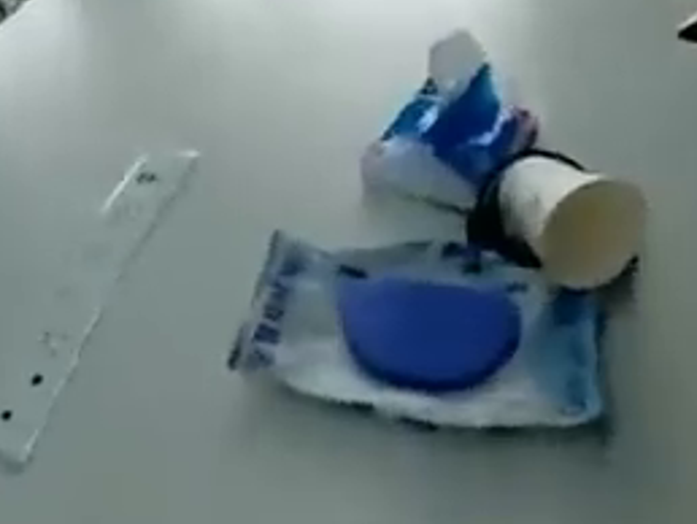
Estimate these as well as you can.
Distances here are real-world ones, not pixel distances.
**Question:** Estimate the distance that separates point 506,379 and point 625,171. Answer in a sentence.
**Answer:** Taking depth into account, point 506,379 and point 625,171 are 22.5 centimeters apart.

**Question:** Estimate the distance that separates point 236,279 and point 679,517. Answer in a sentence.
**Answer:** Taking depth into account, point 236,279 and point 679,517 are 34.0 centimeters apart.

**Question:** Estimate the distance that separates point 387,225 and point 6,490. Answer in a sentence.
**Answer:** Taking depth into account, point 387,225 and point 6,490 are 35.1 centimeters apart.

